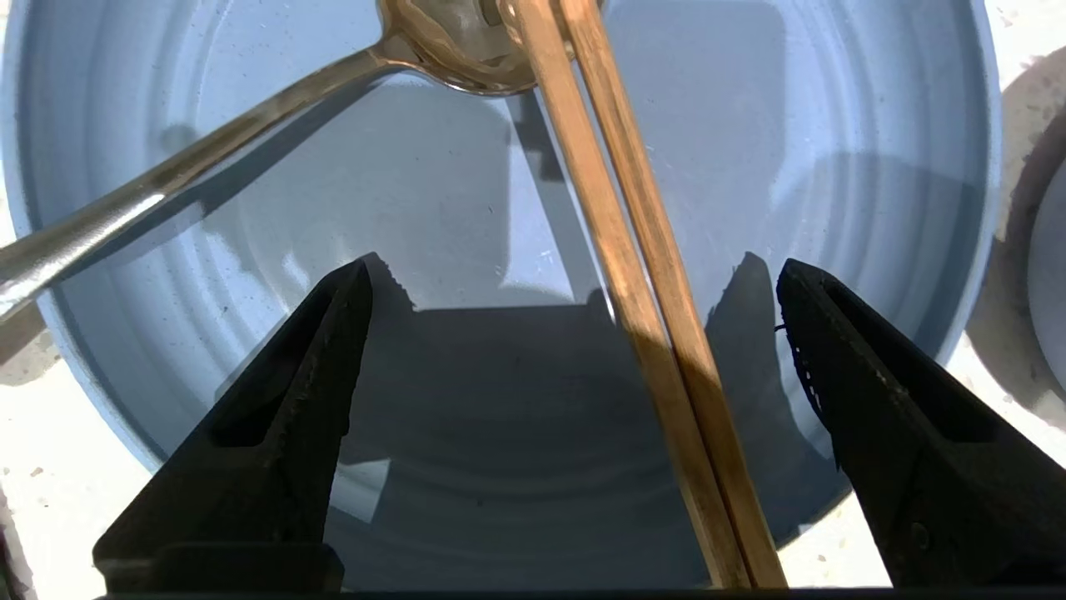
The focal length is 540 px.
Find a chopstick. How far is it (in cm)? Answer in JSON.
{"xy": [683, 386], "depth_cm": 10.9}
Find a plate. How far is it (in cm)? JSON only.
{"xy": [816, 105], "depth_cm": 13.3}
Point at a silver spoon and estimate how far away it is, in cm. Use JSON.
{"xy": [445, 40], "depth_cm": 12.2}
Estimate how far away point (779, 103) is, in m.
0.134
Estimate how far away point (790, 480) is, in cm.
12.1
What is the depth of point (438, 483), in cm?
12.9
